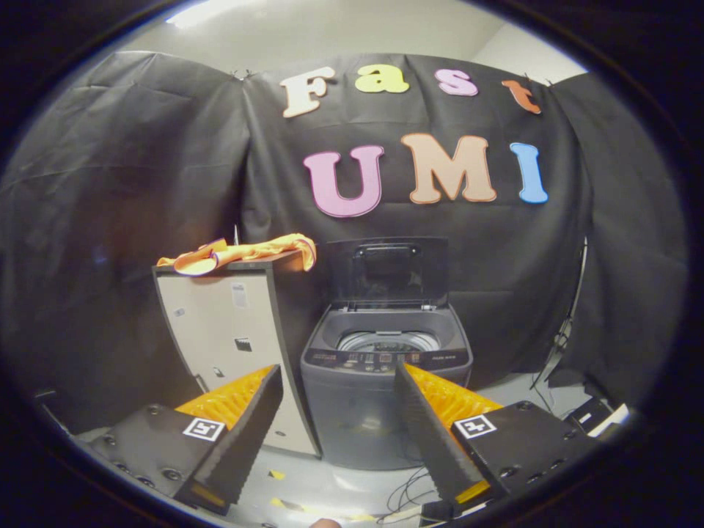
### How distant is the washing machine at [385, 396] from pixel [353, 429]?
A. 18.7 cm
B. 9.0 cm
A

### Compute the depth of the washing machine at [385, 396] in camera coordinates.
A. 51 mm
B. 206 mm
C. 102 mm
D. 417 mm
D

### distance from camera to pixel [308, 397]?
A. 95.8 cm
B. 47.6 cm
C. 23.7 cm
B

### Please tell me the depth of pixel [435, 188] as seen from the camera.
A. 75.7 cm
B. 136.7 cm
A

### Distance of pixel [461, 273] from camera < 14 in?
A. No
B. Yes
A

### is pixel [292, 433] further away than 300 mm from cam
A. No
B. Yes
B

